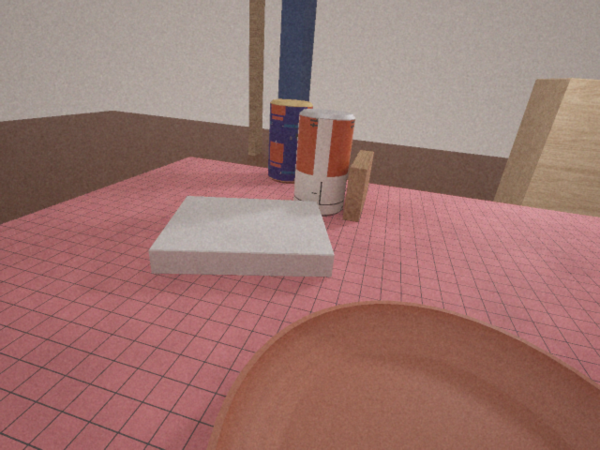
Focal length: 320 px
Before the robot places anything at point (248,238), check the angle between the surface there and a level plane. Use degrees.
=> 0 degrees
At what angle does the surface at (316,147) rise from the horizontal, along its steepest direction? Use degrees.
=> 90 degrees
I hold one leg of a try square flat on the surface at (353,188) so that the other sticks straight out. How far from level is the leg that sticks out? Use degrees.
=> 0 degrees
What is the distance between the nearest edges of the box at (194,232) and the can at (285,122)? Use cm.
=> 13.1 centimetres
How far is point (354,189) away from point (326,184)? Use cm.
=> 3.4 centimetres
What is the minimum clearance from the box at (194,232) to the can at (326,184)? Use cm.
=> 0.4 centimetres
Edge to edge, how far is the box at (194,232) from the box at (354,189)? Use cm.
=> 3.4 centimetres
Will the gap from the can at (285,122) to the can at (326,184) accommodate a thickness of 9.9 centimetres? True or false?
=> false
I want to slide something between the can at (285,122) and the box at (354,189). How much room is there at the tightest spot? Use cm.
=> 8.5 centimetres
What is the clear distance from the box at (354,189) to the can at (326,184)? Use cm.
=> 0.4 centimetres
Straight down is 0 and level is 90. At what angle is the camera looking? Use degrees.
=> 65 degrees
